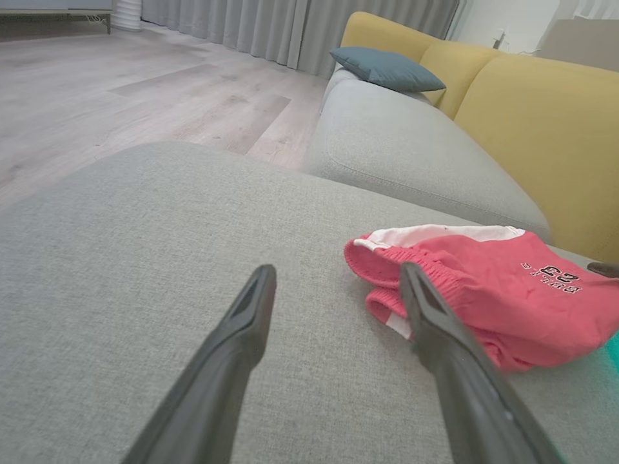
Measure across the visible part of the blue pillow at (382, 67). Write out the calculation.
Physical size ≈ 64.6 cm
Opposite edges: (332, 51), (444, 87)
Apparent size = √((444 - 332)² + (87 - 51)²) = 118 px
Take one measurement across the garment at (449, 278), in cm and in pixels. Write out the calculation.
Physical size ≈ 22.4 cm
Opposite edges: (347, 243), (612, 334)
Apparent size = √((612 - 347)² + (334 - 243)²) = 280 px
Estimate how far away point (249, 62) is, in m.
2.932
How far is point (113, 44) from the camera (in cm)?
210.9
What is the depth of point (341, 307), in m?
0.239
